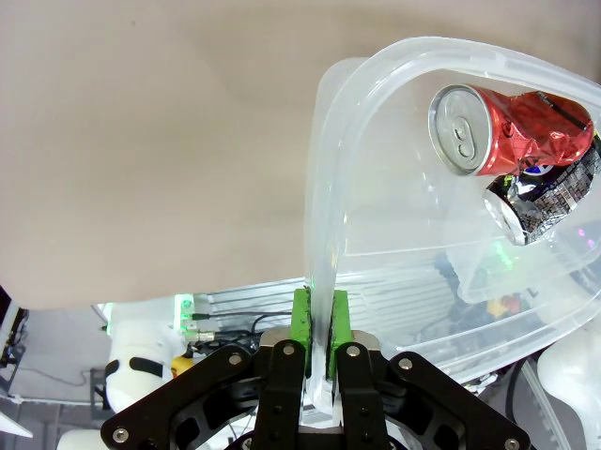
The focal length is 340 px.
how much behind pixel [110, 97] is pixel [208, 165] About 6.5 cm further away.
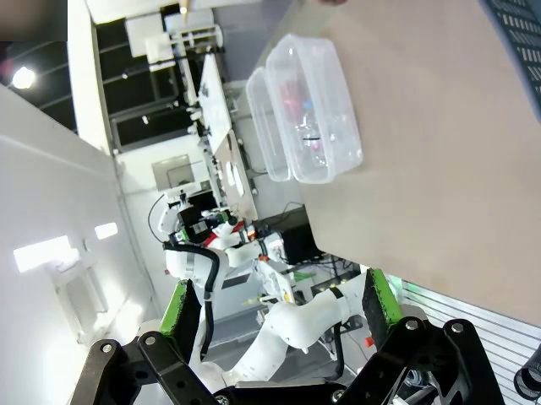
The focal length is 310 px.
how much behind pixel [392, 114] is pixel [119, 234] About 414.1 cm further away.
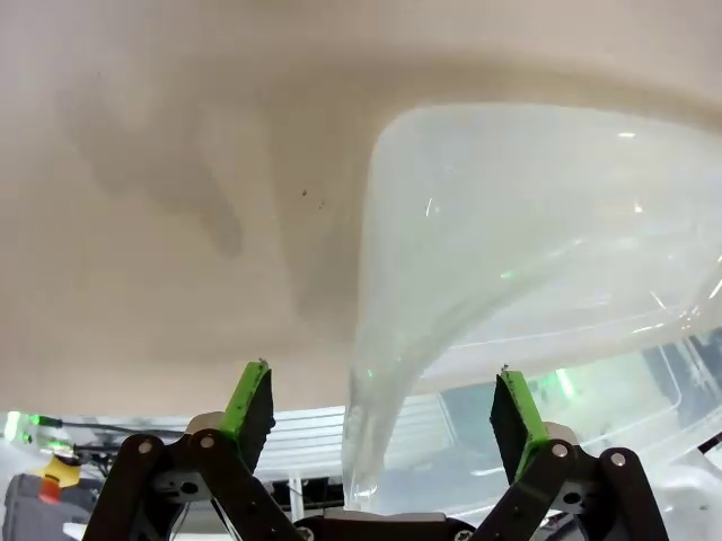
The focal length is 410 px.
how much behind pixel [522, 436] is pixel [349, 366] About 11.4 cm further away.
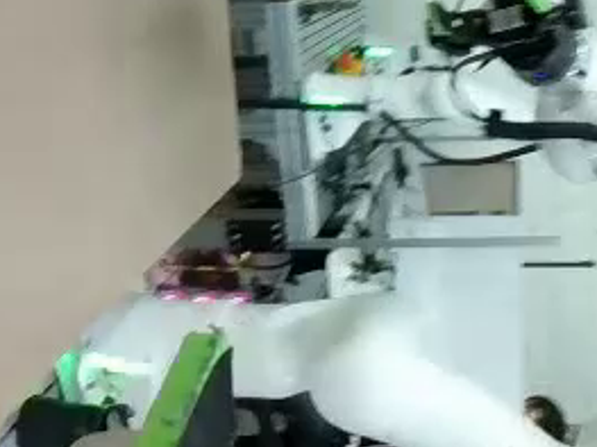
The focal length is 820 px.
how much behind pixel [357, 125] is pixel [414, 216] About 49.6 cm further away.
